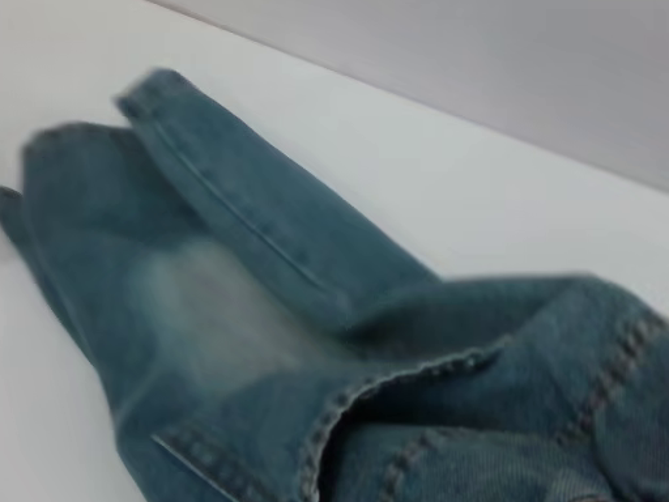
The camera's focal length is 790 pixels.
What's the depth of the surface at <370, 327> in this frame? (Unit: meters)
0.382 meters
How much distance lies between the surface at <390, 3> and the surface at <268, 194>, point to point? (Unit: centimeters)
12.8 centimeters
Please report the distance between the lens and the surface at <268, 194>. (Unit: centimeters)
44.0 centimeters
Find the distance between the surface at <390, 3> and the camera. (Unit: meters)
0.450 meters
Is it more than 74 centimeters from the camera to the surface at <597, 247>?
no
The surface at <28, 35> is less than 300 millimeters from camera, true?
no
